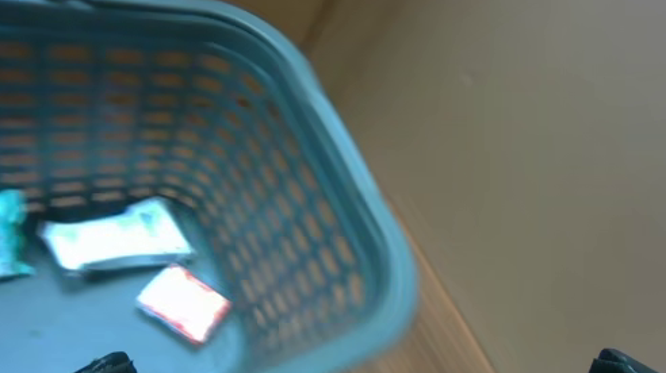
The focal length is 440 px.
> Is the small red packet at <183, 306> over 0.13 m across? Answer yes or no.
No.
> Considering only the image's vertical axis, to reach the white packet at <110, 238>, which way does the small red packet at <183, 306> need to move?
Up.
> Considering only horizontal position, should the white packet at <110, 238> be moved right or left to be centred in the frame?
Right.
